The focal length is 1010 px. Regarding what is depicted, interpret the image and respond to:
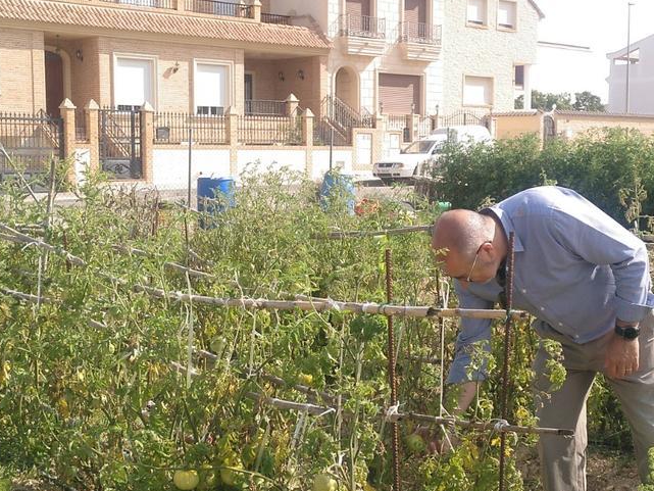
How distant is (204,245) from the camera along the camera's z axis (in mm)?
6257

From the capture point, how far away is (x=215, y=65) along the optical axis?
103 ft

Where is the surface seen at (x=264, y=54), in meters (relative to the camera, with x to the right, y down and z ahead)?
(-2.08, -6.45, 34.36)

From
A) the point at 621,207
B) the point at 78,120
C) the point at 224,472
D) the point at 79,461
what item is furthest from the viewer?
the point at 78,120

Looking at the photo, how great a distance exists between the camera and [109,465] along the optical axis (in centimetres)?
342

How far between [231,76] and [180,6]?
2.55m

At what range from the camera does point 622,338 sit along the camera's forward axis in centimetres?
344

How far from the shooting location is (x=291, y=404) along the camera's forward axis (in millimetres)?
2844

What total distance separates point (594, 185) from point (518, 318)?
11306 mm

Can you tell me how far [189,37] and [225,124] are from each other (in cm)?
334

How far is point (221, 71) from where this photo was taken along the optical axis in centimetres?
3170

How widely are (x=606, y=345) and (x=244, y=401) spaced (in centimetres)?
143

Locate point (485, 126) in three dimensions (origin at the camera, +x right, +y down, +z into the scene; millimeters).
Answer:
(6191, -4672, 39080)

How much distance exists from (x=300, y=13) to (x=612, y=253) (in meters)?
32.8

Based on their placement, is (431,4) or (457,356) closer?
(457,356)

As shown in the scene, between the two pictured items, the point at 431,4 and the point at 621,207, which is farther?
the point at 431,4

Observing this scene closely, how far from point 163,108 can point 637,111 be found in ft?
112

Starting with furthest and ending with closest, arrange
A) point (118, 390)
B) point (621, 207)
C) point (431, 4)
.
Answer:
point (431, 4) → point (621, 207) → point (118, 390)

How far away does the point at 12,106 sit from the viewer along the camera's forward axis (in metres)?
27.5

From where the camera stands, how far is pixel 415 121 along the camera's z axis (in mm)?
36257

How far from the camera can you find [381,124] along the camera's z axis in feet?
108

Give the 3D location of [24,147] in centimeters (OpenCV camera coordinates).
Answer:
(-737, -239, 2530)

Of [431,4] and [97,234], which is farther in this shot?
[431,4]
